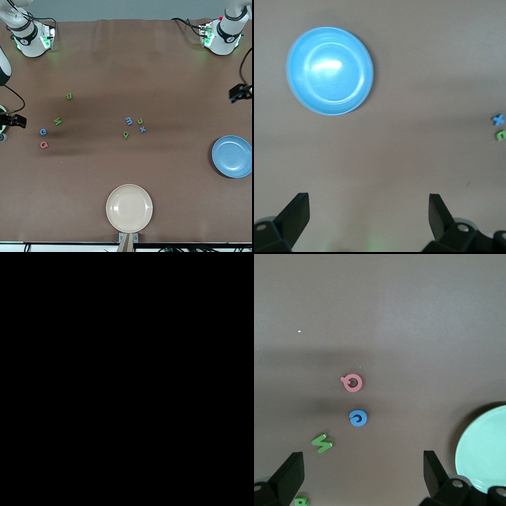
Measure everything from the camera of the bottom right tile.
1. Is the mint plate at <502, 450> on the left or right of the gripper as seen in the photo?
The side of the gripper that the mint plate at <502, 450> is on is the right.
2. Is the mint plate at <502, 450> beyond where the jaws end up after a 100 mm advance along their pointing direction? Answer yes or no.
Yes.
